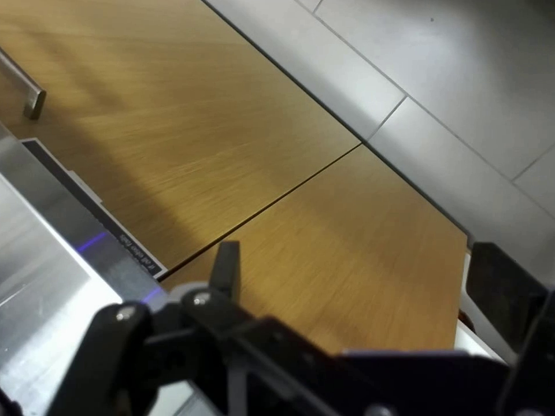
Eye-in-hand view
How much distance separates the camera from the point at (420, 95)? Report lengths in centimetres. 90.6 cm
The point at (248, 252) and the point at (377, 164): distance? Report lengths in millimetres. 499 mm
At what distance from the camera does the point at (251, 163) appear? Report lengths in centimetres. 58.9 cm
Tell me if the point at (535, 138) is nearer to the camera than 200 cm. Yes
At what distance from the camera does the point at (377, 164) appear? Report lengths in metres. 0.870 m
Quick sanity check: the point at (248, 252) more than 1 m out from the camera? No
